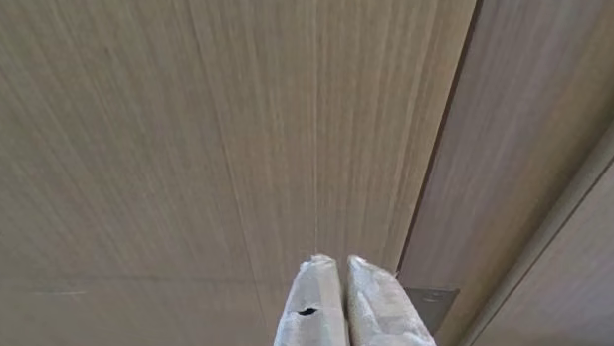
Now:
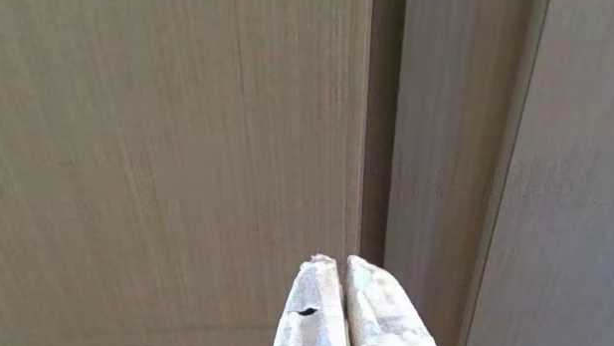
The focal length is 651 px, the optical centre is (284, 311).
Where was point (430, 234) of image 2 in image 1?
[523, 117]
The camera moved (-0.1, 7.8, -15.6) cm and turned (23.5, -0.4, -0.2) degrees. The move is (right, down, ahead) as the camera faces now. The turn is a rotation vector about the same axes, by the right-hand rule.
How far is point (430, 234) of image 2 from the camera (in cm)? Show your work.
Same point in image 1: (523, 117)
Lens distortion: small
Without the rotation = (523, 117) rotated by (-23.5, 0.4, 0.2) degrees = (520, 391)
Shift in y = 391 - 234 = 157 px
Pixels from centre = 391 - 311 = 80 px
Depth = (focal length * move down - pixels from centre * move ahead) / shift = (651 * 7.8 - 80 * (-15.6)) / 157 = (5077.8 - (-1248)) / 157 = 6325.8 / 157 = 40.3 cm
